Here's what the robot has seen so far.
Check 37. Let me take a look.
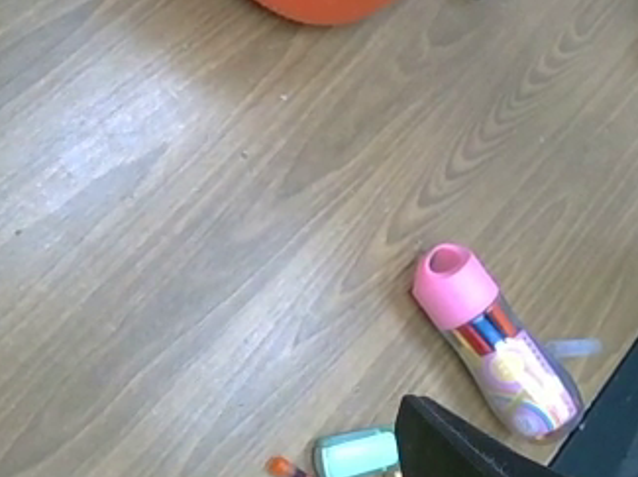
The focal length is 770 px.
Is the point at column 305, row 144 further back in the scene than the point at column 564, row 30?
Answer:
No
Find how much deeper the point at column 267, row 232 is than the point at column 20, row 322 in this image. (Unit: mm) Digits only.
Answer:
79
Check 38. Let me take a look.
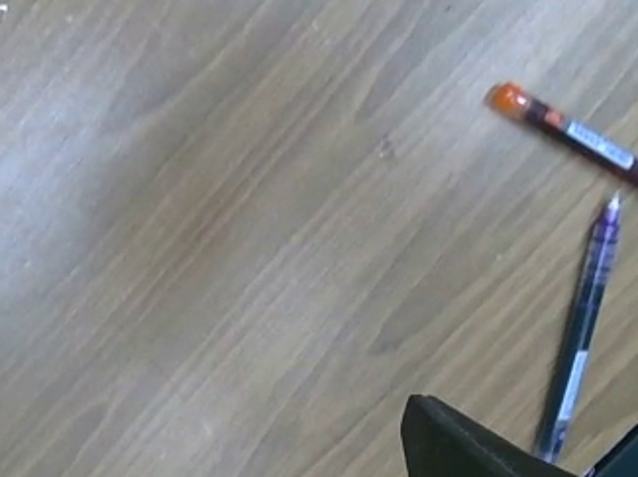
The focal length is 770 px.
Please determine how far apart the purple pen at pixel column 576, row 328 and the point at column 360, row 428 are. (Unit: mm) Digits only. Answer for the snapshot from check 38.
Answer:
96
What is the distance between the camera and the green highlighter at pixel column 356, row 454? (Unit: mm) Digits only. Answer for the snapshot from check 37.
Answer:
425
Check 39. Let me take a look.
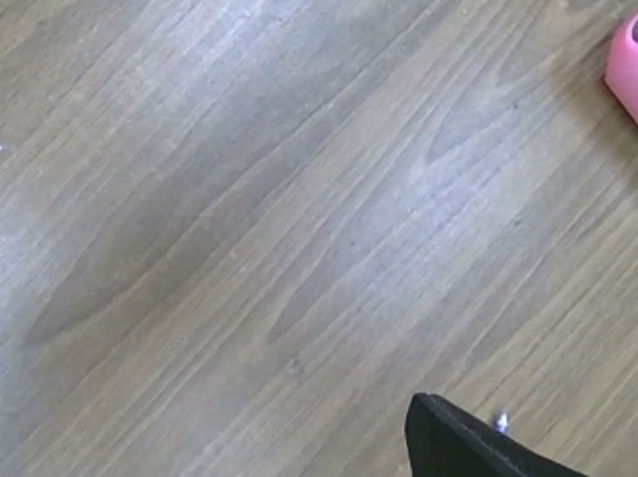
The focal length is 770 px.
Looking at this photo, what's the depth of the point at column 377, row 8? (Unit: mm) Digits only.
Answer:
326
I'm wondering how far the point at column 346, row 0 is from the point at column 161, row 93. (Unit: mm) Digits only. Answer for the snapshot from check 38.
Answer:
75
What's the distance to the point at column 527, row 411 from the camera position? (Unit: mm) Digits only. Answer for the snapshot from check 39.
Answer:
341
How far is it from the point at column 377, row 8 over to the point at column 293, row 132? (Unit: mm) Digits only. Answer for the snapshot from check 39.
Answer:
62
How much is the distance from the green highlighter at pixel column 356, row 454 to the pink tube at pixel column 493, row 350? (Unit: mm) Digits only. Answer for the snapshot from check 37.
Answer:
103
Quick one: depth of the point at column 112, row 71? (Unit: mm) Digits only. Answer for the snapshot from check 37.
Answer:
407
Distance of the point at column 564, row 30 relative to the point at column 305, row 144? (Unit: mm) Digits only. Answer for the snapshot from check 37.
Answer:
243
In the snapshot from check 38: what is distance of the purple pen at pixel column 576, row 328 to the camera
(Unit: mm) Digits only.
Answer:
322
